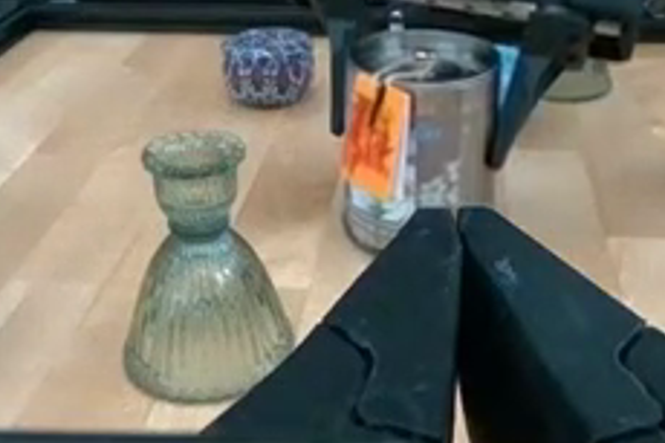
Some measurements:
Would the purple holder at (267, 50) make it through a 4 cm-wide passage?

no

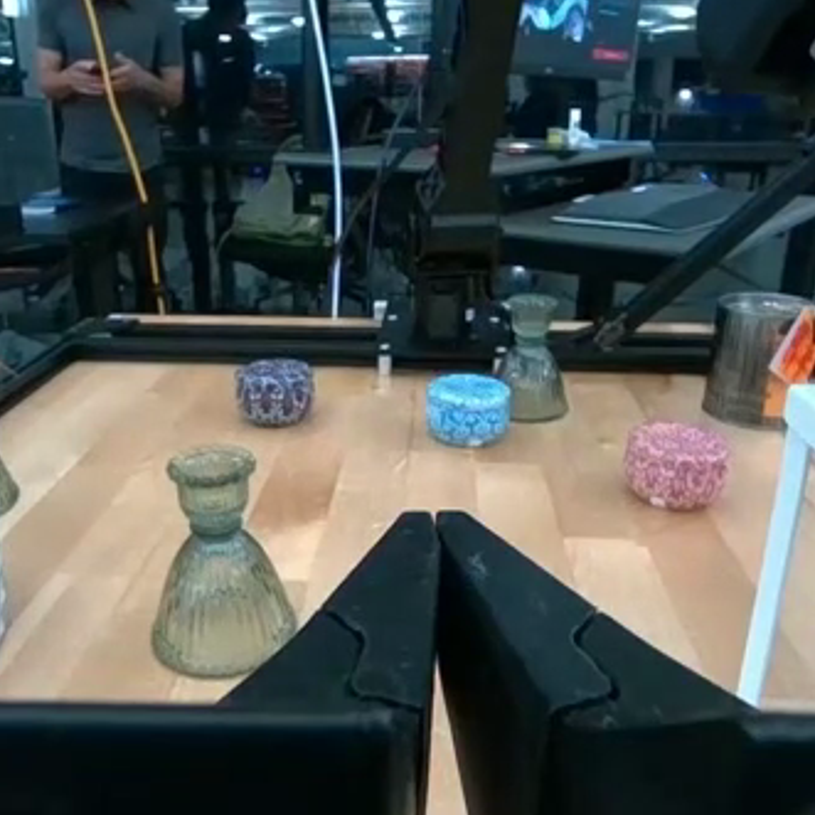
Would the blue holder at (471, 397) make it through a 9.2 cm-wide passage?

yes

